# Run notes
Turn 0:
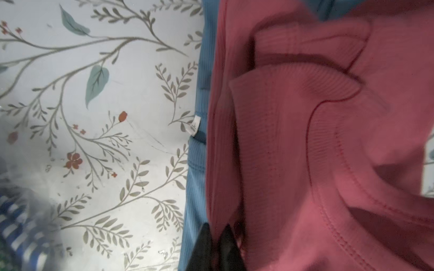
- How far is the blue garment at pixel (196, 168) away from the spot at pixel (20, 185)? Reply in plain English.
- Somewhere around 137 millimetres.
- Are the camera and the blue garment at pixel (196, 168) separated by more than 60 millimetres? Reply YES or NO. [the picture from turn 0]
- YES.
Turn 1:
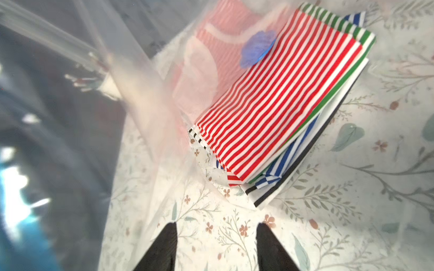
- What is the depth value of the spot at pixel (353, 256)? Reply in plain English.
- Approximately 156 millimetres.
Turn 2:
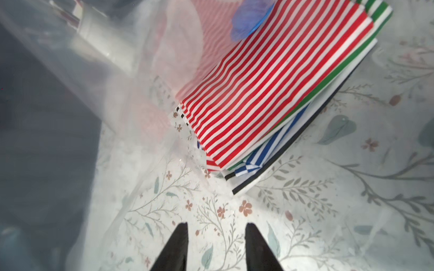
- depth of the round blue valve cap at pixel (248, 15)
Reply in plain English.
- Approximately 193 millimetres.
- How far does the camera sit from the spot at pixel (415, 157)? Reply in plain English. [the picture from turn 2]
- Around 130 millimetres.
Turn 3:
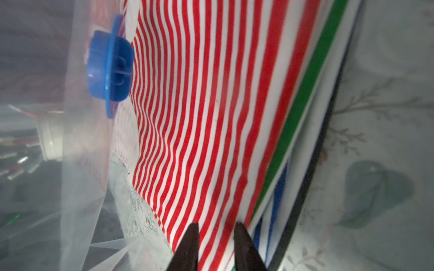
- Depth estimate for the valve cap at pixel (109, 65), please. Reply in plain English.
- It's about 84 millimetres away.
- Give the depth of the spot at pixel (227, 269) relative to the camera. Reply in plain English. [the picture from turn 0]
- Approximately 66 millimetres.
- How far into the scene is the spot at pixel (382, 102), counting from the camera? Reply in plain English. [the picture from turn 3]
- It's about 64 millimetres away.
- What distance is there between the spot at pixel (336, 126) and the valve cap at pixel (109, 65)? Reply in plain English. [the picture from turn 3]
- The distance is about 107 millimetres.
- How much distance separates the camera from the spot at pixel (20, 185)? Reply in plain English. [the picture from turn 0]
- Roughly 139 millimetres.
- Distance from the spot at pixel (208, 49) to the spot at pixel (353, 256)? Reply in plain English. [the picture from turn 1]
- I get 323 millimetres.
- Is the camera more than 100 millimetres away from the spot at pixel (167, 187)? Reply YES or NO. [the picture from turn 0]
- YES.
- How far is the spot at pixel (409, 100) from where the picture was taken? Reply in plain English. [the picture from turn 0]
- The camera is 120 millimetres from the spot at pixel (409, 100).
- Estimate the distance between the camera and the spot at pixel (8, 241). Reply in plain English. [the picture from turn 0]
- I'd estimate 121 millimetres.
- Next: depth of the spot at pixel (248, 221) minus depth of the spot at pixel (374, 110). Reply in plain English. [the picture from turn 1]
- 53 millimetres.
